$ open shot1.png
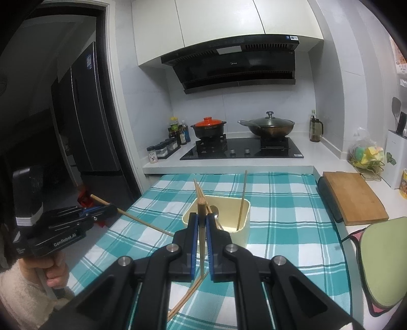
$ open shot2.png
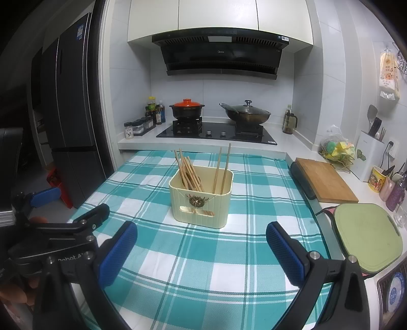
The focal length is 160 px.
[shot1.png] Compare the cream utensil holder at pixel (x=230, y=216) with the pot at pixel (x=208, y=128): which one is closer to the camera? the cream utensil holder
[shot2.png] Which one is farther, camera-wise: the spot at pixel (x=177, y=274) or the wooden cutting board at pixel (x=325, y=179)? the wooden cutting board at pixel (x=325, y=179)
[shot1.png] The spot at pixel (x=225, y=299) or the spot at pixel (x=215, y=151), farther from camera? the spot at pixel (x=215, y=151)
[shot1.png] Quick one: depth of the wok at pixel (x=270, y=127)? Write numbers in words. seventy-eight centimetres
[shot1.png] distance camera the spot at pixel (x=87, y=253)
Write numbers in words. forty-three centimetres
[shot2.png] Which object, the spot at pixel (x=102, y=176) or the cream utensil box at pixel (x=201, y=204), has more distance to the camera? the spot at pixel (x=102, y=176)
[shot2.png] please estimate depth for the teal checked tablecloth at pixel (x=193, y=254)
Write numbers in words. thirty-five centimetres
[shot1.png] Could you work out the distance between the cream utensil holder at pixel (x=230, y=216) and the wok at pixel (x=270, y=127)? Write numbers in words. fifty-nine centimetres
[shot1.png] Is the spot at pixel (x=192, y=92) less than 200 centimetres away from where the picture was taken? yes
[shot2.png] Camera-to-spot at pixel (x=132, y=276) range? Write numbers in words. twenty-eight centimetres
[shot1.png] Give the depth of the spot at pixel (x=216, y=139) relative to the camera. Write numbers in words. one hundred five centimetres
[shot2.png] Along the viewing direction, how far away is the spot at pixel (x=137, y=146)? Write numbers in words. eighty-nine centimetres
